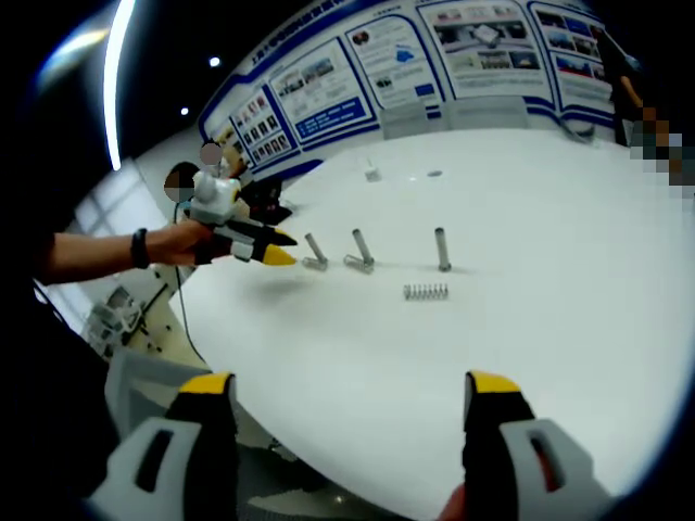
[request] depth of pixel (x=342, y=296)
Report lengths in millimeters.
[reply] 307 mm.
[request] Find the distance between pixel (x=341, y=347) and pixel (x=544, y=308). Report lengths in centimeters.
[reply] 23 cm.
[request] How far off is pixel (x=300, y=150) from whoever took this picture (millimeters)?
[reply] 2732 mm.
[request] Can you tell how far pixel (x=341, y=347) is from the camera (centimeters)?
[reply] 24 cm.
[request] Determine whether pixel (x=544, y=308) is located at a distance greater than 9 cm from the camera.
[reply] Yes.
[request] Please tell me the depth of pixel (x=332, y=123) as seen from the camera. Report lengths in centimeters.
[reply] 222 cm.
